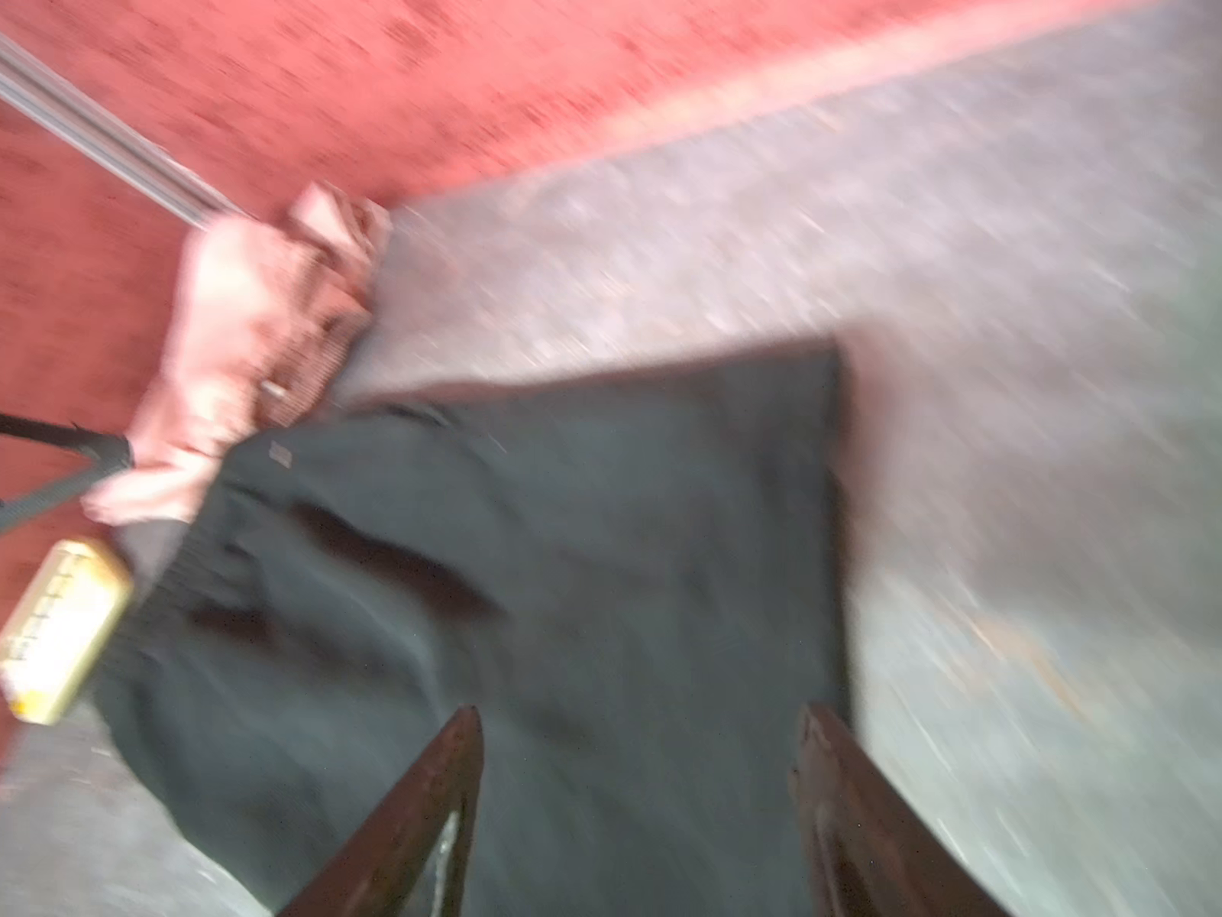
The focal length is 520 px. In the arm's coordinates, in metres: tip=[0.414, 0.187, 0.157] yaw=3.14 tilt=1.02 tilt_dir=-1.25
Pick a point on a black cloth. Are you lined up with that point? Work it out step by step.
Black cloth: at (561, 558)
Where the gripper would land, going straight down: (788, 730)
Error right in the picture ≈ -0.102 m
Error up in the picture ≈ 0.075 m
Picture right, in the arm's axes = (cos(yaw), sin(yaw)) = (cos(3.14), sin(3.14)) = (-1.000, 0.002)
Picture up, in the arm's axes = (-sin(yaw), cos(yaw)) = (-0.002, -1.000)
Move = error right · picture right + error up · picture up = -0.102 · (-1.000, 0.002) + 0.075 · (-0.002, -1.000) = (0.102, -0.075) m
New position = tip + move = (0.414, 0.187) + (0.102, -0.075) = (0.516, 0.112) m
Distance to move = √(0.102² + (-0.075)²) = 0.127 m
Lined up (within 0.02 m)? 0.127 ≥ 0.02, so no
